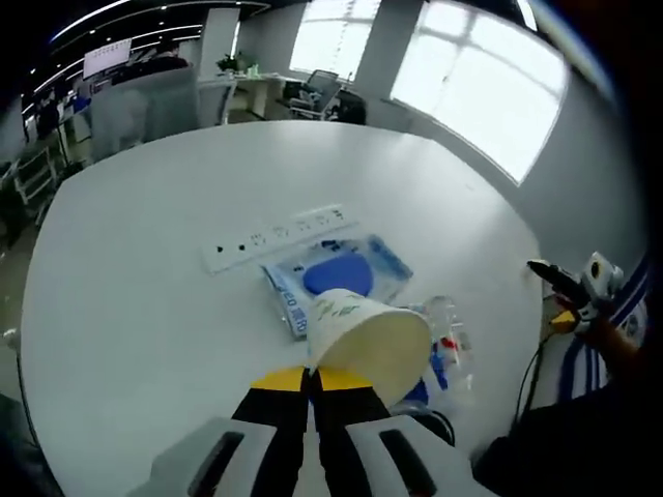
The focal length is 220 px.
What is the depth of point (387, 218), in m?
0.440
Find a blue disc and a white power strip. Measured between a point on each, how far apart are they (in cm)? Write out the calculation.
Blue disc: pixel (346, 271), depth ≈ 30.9 cm
White power strip: pixel (226, 253), depth ≈ 30.5 cm
Offset across the image ≈ 17.8 cm
Depth offset = 30.9 - 30.5 = 0.4 cm
Total distance = √(offset across the image² + depth offset²) = √(17.8² + 0.4²) = 17.8 cm
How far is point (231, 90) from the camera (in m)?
0.820
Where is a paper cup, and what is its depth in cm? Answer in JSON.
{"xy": [365, 337], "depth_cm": 10.3}
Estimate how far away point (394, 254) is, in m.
0.346
